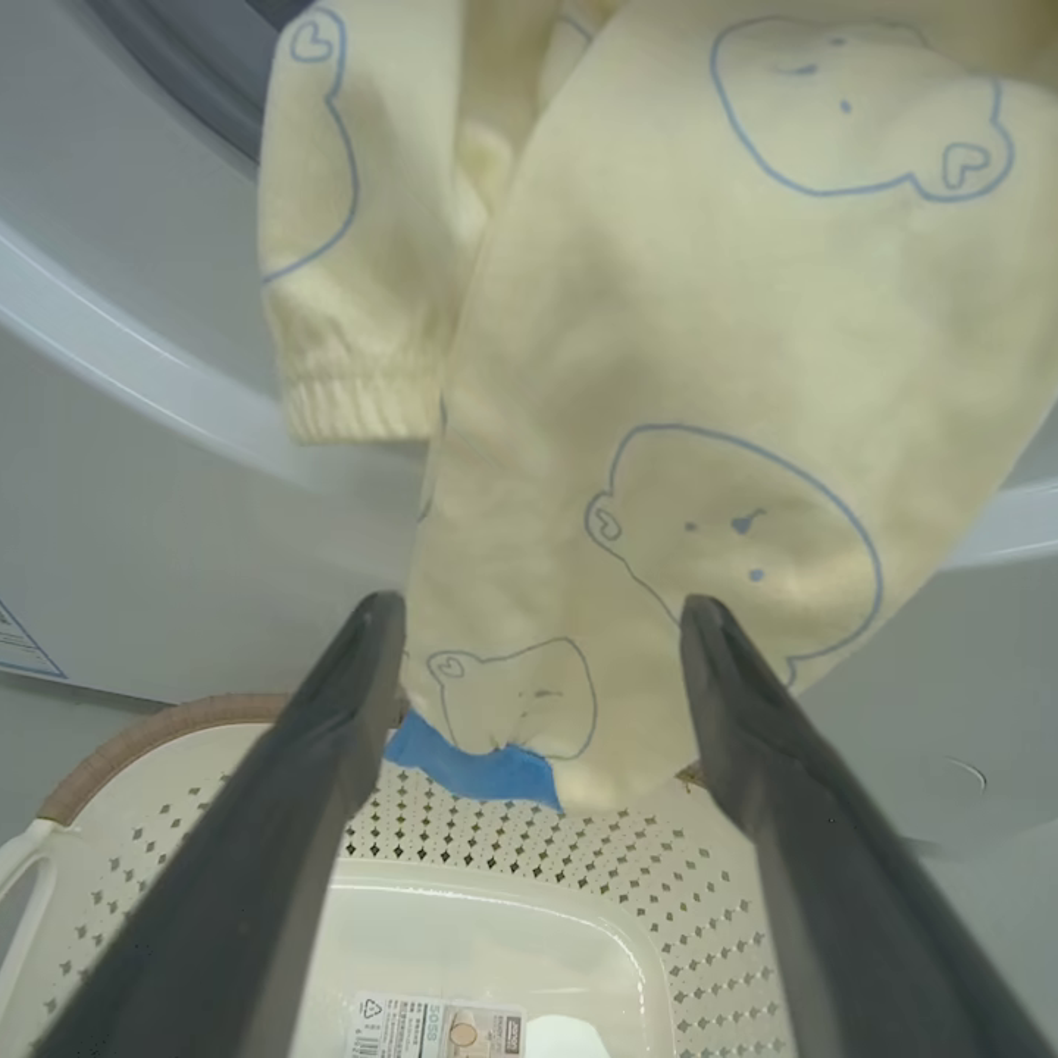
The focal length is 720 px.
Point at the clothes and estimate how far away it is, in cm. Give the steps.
Pixel: (719, 368)
Edges: (285, 407), (1051, 407)
Apparent size = 1051 - 285 = 766 px
Actual size ≈ 16.4 cm
Distance from the camera = focal length × actual size / apparent size = 720 × 16.4 / 766 = 15.4 cm
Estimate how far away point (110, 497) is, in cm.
23.3
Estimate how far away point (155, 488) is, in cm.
22.8
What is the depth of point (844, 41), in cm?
14.8
